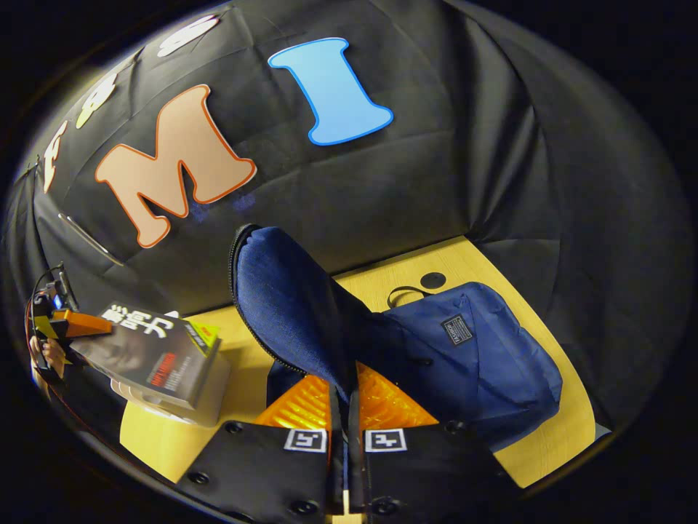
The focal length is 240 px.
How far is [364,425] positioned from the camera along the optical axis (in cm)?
7.3

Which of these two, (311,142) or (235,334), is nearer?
(311,142)

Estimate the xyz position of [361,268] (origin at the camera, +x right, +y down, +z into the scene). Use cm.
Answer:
(3.1, 1.7, 56.7)

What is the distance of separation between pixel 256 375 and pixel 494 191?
2.295 ft

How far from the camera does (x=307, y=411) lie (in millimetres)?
81

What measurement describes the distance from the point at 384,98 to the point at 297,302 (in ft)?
1.348

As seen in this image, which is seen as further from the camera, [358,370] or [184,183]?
[184,183]

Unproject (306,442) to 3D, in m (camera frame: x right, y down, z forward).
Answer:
(-0.015, 0.071, 0.056)

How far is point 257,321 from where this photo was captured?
111mm

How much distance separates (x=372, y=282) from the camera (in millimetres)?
518

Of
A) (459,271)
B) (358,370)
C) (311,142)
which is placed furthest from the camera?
(459,271)

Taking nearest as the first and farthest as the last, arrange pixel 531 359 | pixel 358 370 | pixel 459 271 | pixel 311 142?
1. pixel 358 370
2. pixel 531 359
3. pixel 311 142
4. pixel 459 271

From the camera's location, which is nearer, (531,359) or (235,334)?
(531,359)

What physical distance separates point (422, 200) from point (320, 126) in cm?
25.8

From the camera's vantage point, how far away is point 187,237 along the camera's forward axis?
43.5 cm

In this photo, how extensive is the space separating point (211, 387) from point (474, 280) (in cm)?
60.9

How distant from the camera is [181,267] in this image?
1.590ft

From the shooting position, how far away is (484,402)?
20.8 centimetres

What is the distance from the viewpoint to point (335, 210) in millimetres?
443

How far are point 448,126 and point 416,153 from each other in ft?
0.327

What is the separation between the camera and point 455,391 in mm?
237

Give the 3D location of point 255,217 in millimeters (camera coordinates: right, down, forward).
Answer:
(-187, -101, 433)

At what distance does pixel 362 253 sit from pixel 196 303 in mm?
514
